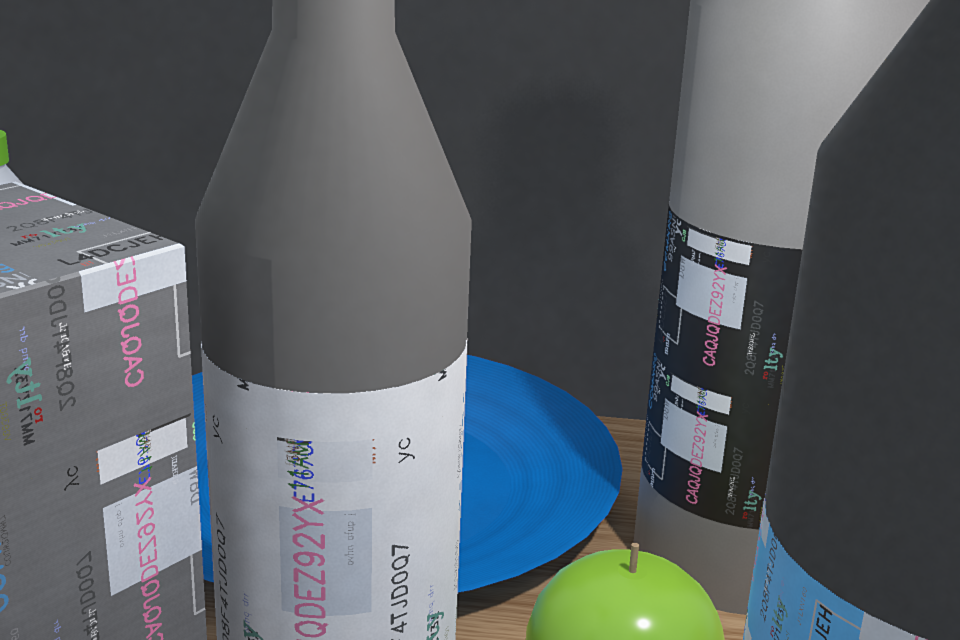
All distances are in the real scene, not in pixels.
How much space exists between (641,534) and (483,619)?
0.265ft

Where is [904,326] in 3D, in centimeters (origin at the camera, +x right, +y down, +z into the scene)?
(7.3, 0.1, 20.5)

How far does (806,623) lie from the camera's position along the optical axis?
0.24m

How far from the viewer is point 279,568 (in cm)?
33.5

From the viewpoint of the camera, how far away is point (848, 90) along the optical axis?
39.9 centimetres

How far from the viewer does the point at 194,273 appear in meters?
1.00

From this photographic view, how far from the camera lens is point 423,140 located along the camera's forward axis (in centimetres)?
31.4

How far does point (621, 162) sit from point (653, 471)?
468 mm

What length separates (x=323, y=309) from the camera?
0.30 meters

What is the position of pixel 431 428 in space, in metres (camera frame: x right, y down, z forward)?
(-0.013, 0.030, 0.331)

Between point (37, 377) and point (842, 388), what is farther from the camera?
point (37, 377)

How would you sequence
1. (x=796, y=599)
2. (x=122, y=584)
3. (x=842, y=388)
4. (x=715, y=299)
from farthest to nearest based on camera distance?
(x=715, y=299), (x=122, y=584), (x=796, y=599), (x=842, y=388)

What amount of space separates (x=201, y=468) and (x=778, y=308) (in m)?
0.28

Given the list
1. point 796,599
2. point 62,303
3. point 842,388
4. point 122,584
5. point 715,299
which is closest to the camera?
point 842,388

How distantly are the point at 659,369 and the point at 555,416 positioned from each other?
0.427 feet

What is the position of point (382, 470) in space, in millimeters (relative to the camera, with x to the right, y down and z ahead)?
(-26, 41, 325)

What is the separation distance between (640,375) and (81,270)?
755 millimetres

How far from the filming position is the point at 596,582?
1.289 feet

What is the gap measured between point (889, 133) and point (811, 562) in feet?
0.28

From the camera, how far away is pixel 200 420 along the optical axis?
1.930 feet

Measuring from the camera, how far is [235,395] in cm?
32.1

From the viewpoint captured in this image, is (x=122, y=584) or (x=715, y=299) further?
(x=715, y=299)

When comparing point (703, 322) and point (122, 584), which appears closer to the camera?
point (122, 584)
